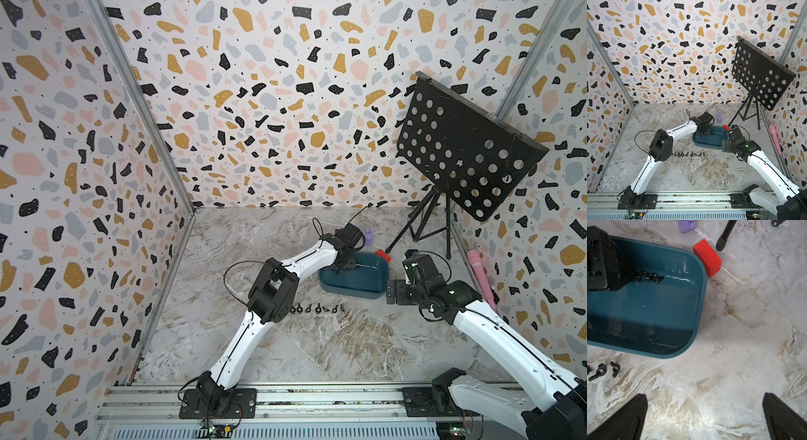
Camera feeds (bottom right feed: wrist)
Prompt: Distance, please: fingertips to the tripod near 724,235. A rough figure will do.
Response: Approximately 0.26 meters

Prompt: Left of the end effector or right of it, where's the blue box near 665,311?
Response: Left

Prompt: What's the along-axis gap between the gripper tips and the blue box near 665,311? A rough figure will do.
Response: Approximately 0.17 meters

Prompt: For a straight-on approach to the black wing nuts near 651,277, what lateral and vertical repositioning does the gripper need first? A rough figure will do.
Response: 0.11 meters left / 0.06 meters up

